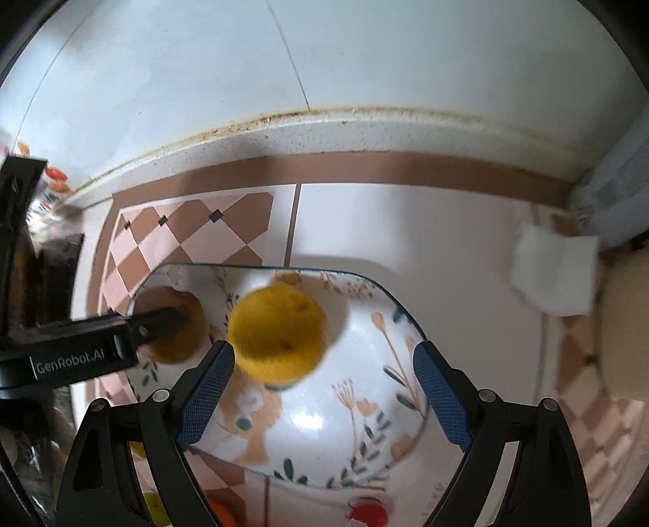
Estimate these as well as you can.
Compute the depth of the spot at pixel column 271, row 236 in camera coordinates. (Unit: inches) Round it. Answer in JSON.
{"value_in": 8}
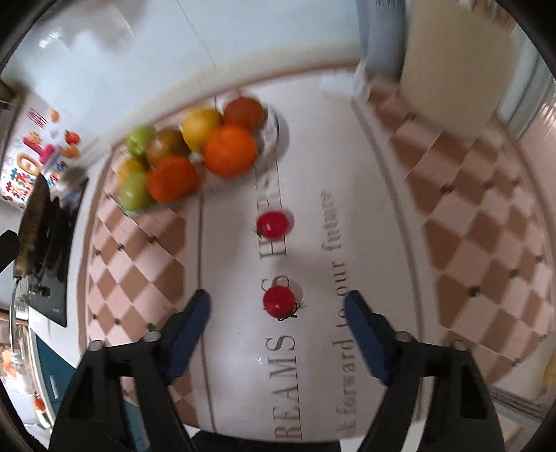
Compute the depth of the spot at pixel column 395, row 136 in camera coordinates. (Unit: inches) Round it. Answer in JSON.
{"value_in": 9}
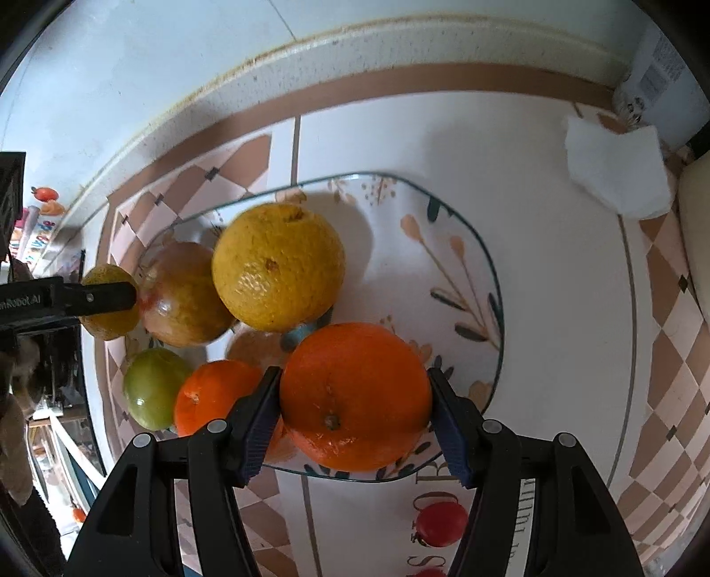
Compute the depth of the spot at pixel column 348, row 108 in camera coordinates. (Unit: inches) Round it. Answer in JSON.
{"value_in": 7}
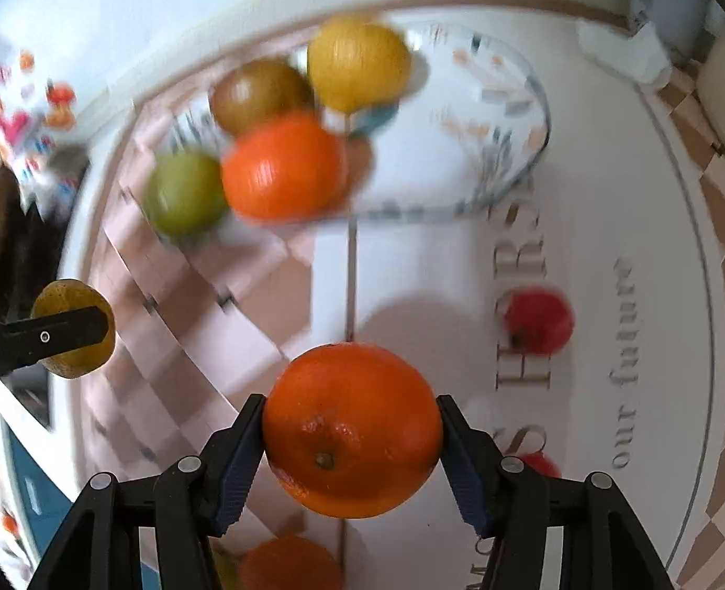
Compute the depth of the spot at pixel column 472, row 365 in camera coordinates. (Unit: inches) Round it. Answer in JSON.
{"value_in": 6}
